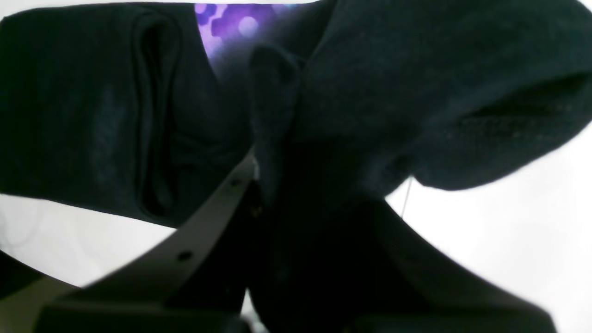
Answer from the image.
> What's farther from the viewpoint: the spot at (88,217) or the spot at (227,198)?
The spot at (88,217).
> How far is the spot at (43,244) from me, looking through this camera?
248 mm.
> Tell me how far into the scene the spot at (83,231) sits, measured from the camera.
236 mm.
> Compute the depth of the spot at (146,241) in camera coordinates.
225 mm.
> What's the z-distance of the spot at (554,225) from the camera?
172 mm.
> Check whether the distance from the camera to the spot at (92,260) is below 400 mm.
Yes.
